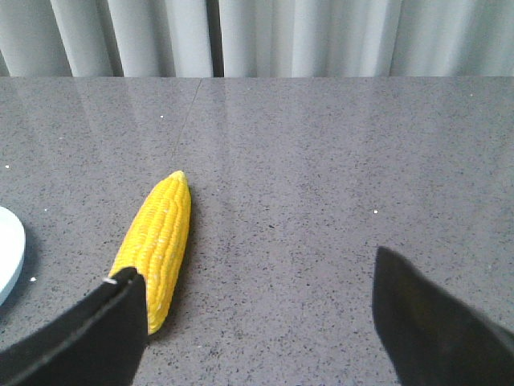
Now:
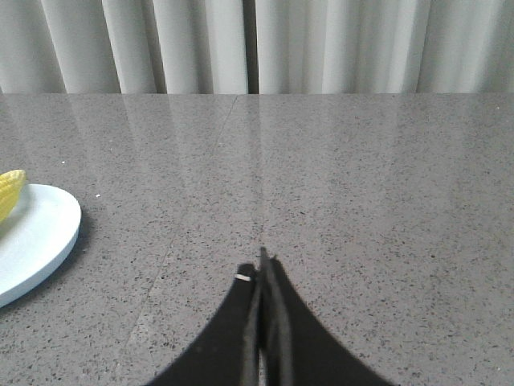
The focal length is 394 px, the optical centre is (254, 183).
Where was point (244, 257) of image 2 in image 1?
[209, 284]
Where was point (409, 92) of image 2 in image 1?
[383, 75]
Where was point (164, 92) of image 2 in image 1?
[120, 75]
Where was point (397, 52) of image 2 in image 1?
[370, 33]
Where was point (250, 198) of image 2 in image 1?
[215, 209]
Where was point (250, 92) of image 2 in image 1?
[215, 74]
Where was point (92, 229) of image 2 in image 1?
[40, 253]
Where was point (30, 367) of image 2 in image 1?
out of view
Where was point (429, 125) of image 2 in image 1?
[402, 115]
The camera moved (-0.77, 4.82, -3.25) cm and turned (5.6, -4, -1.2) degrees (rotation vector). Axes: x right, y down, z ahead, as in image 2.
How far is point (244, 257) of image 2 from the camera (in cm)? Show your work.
Same point in image 1: (209, 284)
Lens distortion: small
With the camera's turn undone = (209, 284) rotated by (-5.6, 4, 1.2) degrees = (233, 325)
Shift in y = 325 - 257 = 68 px
Pixels from centre = 325 - 183 = 142 px
Depth = (focal length · move down - pixels from centre · move ahead) / shift = (394 · 4.82 - 142 · (-3.25)) / 68 = (1899.08 - (-461.5)) / 68 = 2360.58 / 68 = 34.7 cm
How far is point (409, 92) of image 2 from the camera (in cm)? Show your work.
Same point in image 1: (383, 75)
Lens distortion: small
With the camera's turn undone = (383, 75) rotated by (-5.6, 4, 1.2) degrees = (413, 116)
Shift in y = 116 - 92 = 24 px
Pixels from centre = 116 - 183 = -67 px
Depth = (focal length · move down - pixels from centre · move ahead) / shift = (394 · 4.82 - (-67) · (-3.25)) / 24 = (1899.08 - 217.75) / 24 = 1681.33 / 24 = 70.1 cm
